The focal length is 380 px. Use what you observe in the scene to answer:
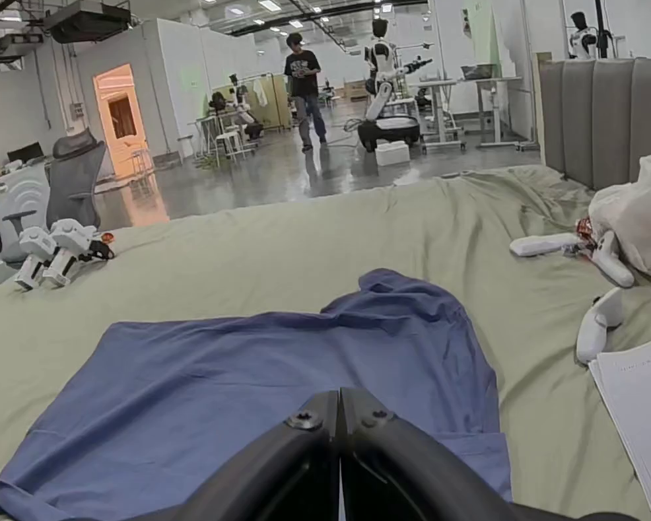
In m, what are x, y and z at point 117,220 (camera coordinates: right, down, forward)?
(-2.411, -0.425, 3.915)

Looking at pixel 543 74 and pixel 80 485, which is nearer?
pixel 80 485

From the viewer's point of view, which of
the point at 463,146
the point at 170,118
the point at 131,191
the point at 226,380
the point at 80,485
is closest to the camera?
the point at 80,485

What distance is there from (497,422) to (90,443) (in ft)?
1.622

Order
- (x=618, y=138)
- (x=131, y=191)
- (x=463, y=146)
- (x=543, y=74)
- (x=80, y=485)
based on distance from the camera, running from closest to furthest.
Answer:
(x=80, y=485) → (x=618, y=138) → (x=543, y=74) → (x=463, y=146) → (x=131, y=191)

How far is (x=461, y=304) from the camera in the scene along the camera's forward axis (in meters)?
0.527

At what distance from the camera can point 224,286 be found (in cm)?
76.5

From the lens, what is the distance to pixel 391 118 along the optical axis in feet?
13.170

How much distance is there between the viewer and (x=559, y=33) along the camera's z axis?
1.971 metres

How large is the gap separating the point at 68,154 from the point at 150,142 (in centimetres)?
513.8

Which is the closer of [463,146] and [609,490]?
[609,490]

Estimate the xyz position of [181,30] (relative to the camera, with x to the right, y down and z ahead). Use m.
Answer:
(-2.931, -4.462, 6.163)

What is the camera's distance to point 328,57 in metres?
6.742

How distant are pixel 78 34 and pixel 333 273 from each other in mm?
7703

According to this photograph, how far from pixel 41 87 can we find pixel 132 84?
1.987 m

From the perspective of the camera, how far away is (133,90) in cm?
631.5

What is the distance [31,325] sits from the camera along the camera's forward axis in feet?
2.439

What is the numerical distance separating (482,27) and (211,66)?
17.941ft

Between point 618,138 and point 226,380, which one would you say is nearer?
point 226,380

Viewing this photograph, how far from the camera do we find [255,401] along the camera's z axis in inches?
17.91

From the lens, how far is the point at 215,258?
35.82 inches

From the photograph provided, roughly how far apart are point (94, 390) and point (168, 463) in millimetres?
219

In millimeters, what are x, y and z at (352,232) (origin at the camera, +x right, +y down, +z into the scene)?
(65, -66, 894)
